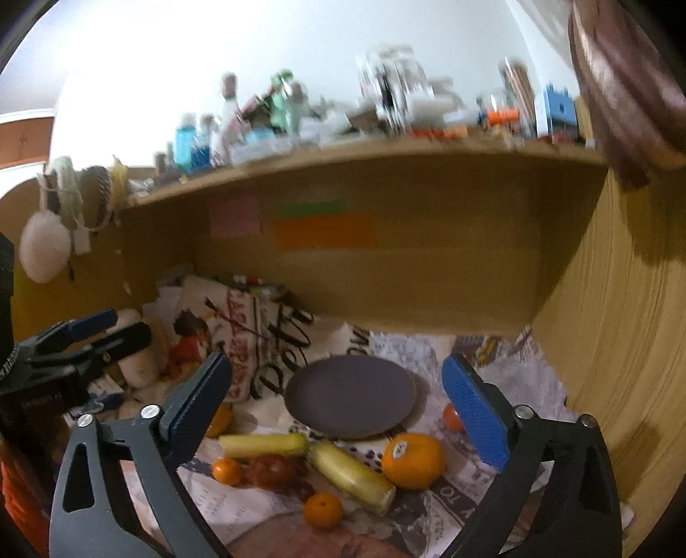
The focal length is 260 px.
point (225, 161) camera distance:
12.2 inches.
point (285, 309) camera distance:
18.3 inches.
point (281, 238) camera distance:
20.8 inches.
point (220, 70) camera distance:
18.1 inches.
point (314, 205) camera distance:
19.2 inches.
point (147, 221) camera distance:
18.3 inches.
